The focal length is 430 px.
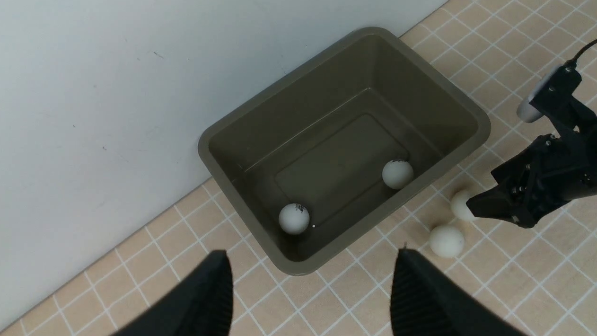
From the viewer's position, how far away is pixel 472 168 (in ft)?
1.880

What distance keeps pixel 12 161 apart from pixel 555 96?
50.3 cm

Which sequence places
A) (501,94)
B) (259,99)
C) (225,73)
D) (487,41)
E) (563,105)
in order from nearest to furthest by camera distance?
(563,105) → (225,73) → (259,99) → (501,94) → (487,41)

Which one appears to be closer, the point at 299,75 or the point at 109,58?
the point at 109,58

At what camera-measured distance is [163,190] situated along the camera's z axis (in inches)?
22.71

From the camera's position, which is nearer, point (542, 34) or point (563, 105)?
point (563, 105)

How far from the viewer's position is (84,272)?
1.893 ft

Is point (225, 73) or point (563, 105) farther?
point (225, 73)

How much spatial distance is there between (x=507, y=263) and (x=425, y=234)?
0.324 feet

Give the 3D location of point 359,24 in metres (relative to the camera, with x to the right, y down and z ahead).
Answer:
(0.085, -0.201, 0.603)

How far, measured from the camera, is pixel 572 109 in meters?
0.399

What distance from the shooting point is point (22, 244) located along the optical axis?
481 millimetres

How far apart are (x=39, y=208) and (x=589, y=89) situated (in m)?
0.720

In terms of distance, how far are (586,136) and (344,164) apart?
11.38 inches

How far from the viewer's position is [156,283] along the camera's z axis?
558mm

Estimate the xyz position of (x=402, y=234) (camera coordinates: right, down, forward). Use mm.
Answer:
(133, 85, 544)

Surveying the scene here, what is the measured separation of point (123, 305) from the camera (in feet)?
1.805

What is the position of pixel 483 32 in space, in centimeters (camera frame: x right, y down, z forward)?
(29.0, -21.2, 67.3)

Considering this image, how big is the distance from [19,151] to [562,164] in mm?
503

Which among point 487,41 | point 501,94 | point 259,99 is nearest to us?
point 259,99

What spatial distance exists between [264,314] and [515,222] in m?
0.302

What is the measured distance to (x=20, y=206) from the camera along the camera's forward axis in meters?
0.443

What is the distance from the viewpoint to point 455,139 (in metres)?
0.546
